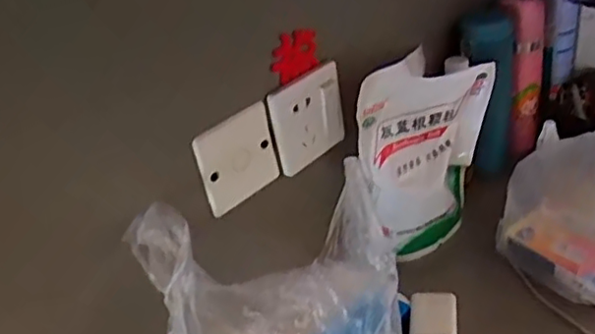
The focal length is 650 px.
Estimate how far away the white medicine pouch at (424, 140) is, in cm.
70.1
